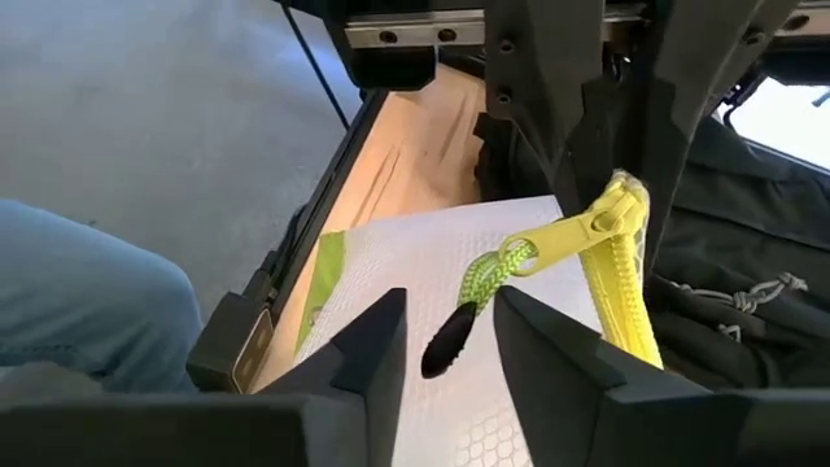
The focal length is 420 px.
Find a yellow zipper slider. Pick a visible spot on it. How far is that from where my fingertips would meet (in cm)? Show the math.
Where the fingertips would meet: pixel (457, 306), depth ≈ 10.9 cm
Yellow zipper slider: pixel (615, 214), depth ≈ 9.4 cm
Forward = object depth − fingertip depth = 9.4 − 10.9 = -1.5 cm
Right of the fingertips ≈ 3.4 cm
Down from the fingertips ≈ -2.3 cm
Total distance = √(forward² + right² + down²) = √((-1.5)² + 3.4² + (-2.3)²) = 4.4 cm
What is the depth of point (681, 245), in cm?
39.9
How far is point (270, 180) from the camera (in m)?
1.216
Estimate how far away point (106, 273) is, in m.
0.441
